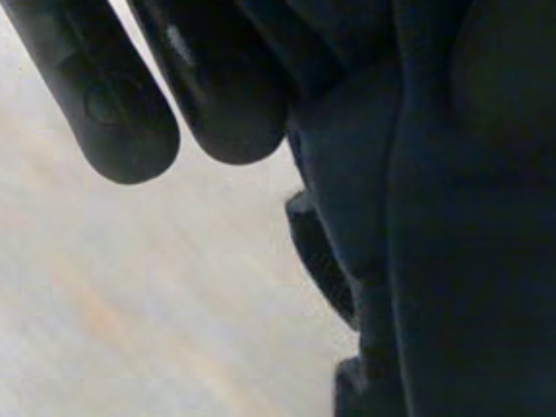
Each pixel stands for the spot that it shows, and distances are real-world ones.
Compute the norm of the vector from point x=49, y=315 to point x=276, y=381.
about 0.194 m
How far do you reckon point x=198, y=322 is from point x=291, y=381?
about 0.086 m
Let me know whether point x=49, y=315 is farther from the camera than 0.3 m. Return a boolean.
true
Say the depth of point x=198, y=322.
about 0.605 m
